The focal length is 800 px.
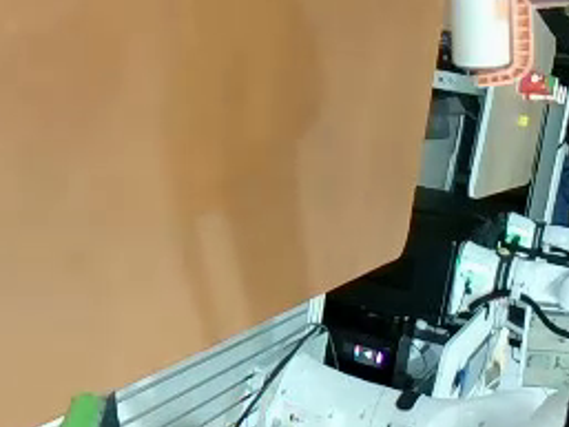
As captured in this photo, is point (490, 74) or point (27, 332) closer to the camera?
point (27, 332)

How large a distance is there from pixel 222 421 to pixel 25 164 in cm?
61.8

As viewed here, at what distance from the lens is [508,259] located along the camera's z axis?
2261 millimetres

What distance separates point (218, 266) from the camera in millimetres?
707

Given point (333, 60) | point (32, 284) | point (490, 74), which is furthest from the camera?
point (333, 60)

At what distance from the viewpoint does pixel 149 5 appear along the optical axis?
530mm

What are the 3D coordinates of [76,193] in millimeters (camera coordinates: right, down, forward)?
(-134, -12, 506)

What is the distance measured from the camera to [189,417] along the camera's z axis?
2.969ft

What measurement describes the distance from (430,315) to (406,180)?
914 mm

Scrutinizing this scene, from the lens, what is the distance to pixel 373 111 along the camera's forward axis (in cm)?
98.9

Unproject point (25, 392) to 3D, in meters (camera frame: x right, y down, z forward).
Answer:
(-0.169, 0.116, 0.495)

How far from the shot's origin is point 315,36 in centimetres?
78.5

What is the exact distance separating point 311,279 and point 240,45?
347 millimetres

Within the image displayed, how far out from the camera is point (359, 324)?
256.1cm

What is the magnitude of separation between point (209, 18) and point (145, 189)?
0.464 feet

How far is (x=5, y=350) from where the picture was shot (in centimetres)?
46.9

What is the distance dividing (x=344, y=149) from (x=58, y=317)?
0.493 metres

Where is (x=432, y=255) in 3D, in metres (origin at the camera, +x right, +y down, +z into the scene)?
(0.378, 0.109, 2.027)

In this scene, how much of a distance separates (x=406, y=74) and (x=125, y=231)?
62.8cm

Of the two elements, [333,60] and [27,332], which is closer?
[27,332]

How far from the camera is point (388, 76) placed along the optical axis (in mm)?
1022

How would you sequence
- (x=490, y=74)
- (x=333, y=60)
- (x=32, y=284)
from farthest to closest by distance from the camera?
(x=333, y=60), (x=490, y=74), (x=32, y=284)
